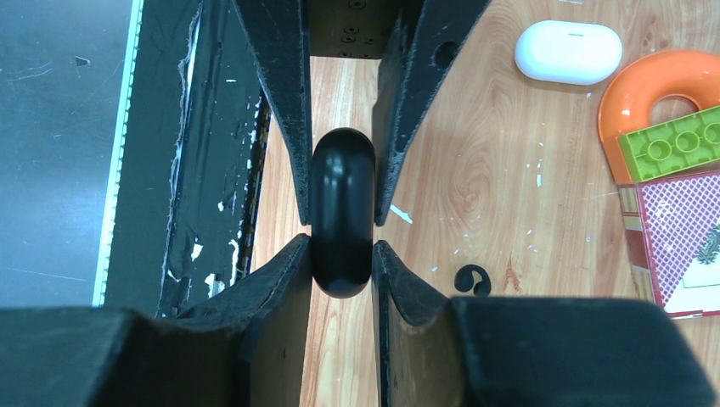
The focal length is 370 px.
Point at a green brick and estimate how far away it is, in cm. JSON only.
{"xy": [673, 146], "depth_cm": 22.2}
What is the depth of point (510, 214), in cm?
26.8
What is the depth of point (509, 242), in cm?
26.8
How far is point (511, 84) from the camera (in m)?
0.267
